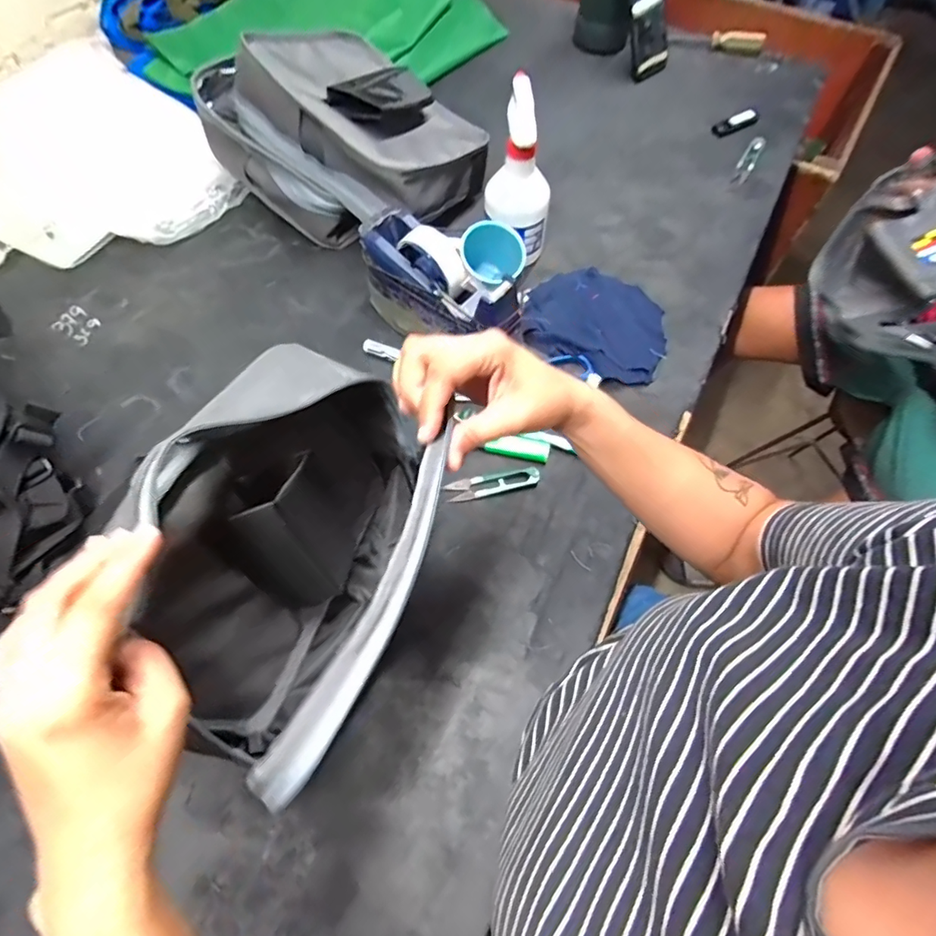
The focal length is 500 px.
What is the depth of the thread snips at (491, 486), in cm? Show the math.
Endpoints: (445, 493), (540, 476)
Real span ≈ 10.2 cm
Span in pixels = √((540 - 445)² + (493 - 476)²) = 97 px
Depth = focal length · real span / span in pixels = 500 · 10.2 / 97 = 52.6 cm
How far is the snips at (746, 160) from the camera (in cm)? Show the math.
Endpoints: (762, 136), (734, 183)
Real span ≈ 8.3 cm
Span in pixels = √((762 - 734)² + (183 - 136)²) = 55 px
Depth = focal length · real span / span in pixels = 500 · 8.3 / 55 = 75.5 cm
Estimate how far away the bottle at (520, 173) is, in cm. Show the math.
Endpoints: (520, 70), (528, 266)
Real span ≈ 23.0 cm
Span in pixels = √((528 - 520)² + (266 - 70)²) = 196 px
Depth = focal length · real span / span in pixels = 500 · 23.0 / 196 = 58.7 cm
